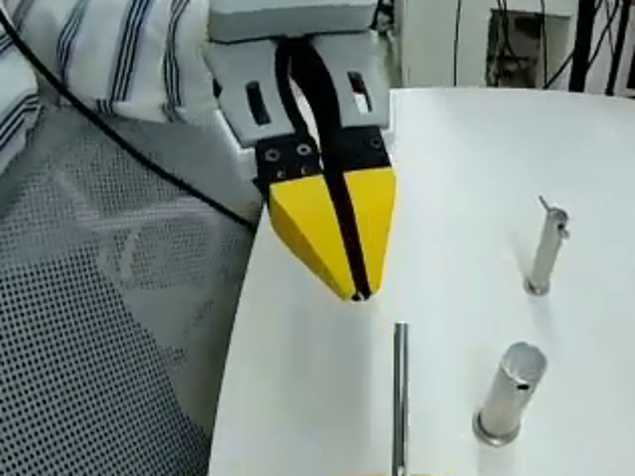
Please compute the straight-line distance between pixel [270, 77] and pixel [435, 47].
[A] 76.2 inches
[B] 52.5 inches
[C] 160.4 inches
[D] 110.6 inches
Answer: A
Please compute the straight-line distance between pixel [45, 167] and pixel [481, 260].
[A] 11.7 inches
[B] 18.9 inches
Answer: A
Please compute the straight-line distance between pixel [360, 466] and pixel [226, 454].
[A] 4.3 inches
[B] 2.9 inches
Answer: B
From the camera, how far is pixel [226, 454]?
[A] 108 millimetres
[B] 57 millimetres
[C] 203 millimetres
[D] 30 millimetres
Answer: C
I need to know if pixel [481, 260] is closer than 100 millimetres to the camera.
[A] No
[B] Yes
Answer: A
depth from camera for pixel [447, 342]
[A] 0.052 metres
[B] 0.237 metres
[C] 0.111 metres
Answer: B
